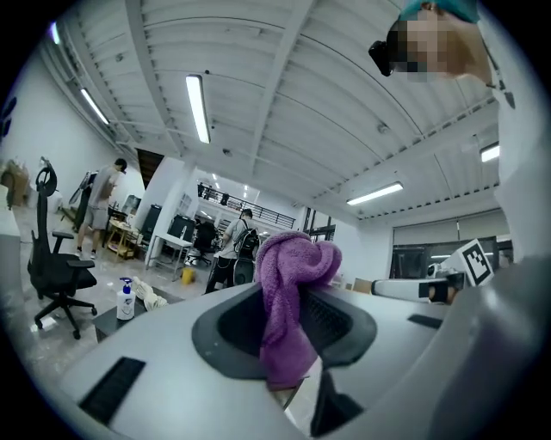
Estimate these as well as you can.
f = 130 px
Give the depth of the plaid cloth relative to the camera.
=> Plaid cloth not found
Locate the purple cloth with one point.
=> (288,308)
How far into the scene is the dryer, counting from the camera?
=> No dryer visible
